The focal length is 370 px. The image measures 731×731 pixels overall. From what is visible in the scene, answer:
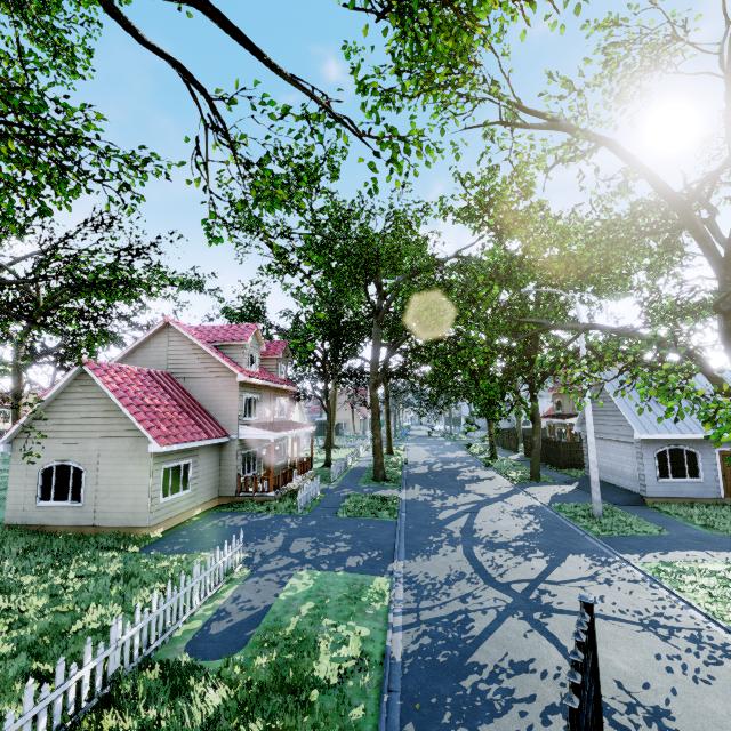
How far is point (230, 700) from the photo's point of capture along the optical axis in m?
5.86

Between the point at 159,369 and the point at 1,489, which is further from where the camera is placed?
the point at 1,489

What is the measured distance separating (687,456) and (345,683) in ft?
62.1

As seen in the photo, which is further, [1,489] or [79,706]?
[1,489]

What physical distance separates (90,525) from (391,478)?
17.2 metres

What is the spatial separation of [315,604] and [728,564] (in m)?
11.8

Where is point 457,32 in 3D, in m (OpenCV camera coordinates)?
(1.51, -5.47, 6.00)

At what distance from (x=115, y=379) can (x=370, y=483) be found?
15.3m

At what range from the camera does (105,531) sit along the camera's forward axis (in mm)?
13547

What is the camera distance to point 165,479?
47.2ft

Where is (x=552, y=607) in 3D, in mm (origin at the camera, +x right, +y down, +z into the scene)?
(4423, 5721, 8656)

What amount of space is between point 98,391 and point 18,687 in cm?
1064

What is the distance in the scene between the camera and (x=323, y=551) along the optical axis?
476 inches

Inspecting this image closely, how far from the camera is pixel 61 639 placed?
689 cm

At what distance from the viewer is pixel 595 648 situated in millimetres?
3189

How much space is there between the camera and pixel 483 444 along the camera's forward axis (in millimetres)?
49156

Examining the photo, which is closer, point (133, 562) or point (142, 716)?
point (142, 716)

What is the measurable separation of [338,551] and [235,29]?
510 inches

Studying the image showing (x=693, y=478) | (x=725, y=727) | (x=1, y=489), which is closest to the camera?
(x=725, y=727)

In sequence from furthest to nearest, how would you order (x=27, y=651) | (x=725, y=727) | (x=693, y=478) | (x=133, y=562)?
(x=693, y=478) > (x=133, y=562) > (x=27, y=651) > (x=725, y=727)

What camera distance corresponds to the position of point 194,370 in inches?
758

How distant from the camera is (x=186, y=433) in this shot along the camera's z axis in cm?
1534

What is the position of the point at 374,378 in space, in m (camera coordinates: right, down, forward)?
(0.58, 0.88, 24.55)
